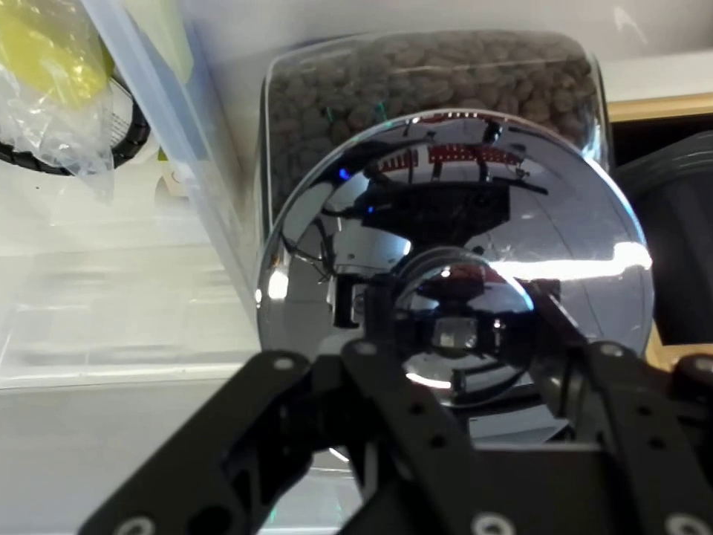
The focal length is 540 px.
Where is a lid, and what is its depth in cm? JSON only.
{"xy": [458, 203], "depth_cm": 17.0}
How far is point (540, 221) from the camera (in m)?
0.17
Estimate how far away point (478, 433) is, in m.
0.18
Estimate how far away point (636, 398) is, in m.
0.10
